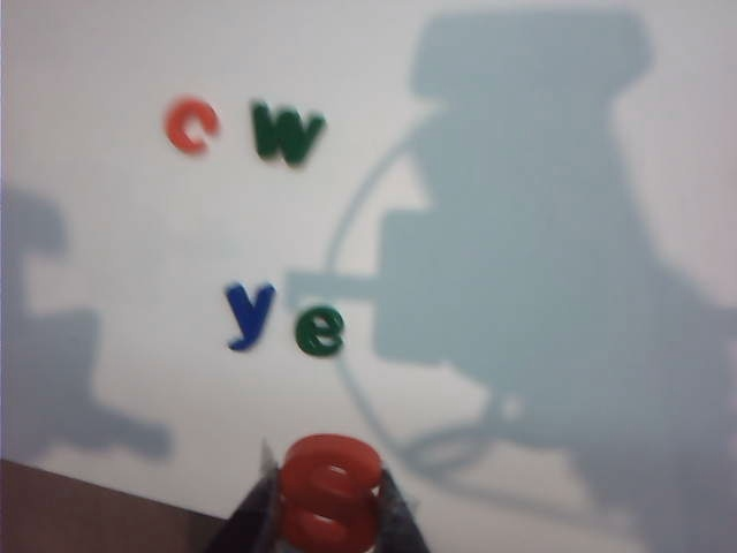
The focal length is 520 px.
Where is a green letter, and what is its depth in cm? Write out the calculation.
Location: (318, 328)
Edge pixels: (319, 307), (319, 356)
Span in pixels = 356 - 307 = 49 px
Actual span: about 2.3 cm
Depth = focal length * actual span / span in pixels = 520 * 2.3 / 49 = 24.4 cm
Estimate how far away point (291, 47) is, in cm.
22.1
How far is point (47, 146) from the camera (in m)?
0.258
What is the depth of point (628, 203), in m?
0.199
